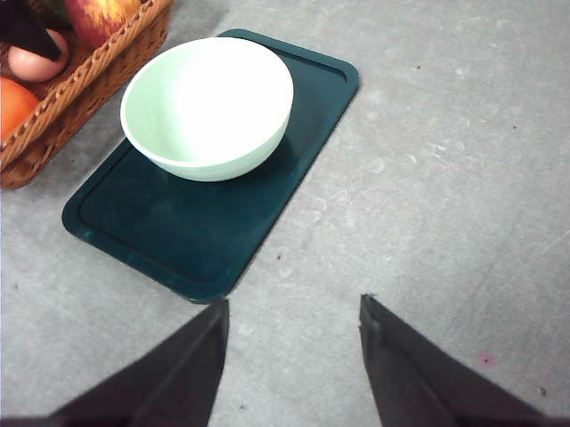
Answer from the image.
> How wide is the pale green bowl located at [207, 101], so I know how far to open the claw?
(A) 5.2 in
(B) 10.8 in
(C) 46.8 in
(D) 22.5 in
A
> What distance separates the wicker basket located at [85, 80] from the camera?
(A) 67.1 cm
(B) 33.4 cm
B
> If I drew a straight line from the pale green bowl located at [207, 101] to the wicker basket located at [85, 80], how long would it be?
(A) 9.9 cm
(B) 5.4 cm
A
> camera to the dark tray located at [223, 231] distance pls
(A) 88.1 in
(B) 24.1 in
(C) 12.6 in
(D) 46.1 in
C
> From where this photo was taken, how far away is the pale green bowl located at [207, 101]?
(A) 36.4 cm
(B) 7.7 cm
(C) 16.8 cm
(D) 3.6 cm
A
